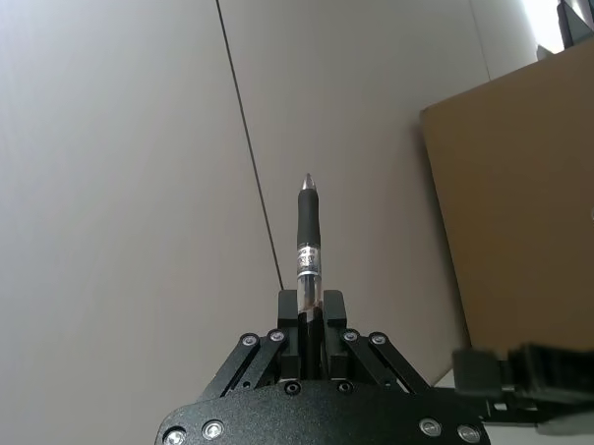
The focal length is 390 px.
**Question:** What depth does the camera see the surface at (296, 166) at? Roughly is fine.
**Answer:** roughly 0.57 meters

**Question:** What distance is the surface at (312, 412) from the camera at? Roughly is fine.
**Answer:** roughly 0.11 meters

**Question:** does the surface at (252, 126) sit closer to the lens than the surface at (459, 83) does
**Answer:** yes

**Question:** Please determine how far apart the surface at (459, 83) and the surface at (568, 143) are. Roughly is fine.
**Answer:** roughly 0.49 meters

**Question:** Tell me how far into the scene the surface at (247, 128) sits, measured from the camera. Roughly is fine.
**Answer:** roughly 0.52 meters

